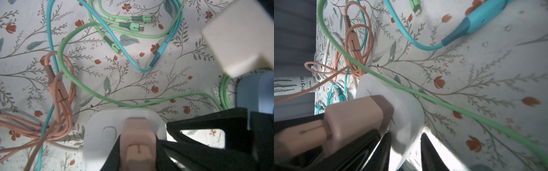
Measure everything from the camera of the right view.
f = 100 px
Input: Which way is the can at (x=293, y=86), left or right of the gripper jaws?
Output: Left.
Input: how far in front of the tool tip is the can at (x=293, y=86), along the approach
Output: 218 mm.
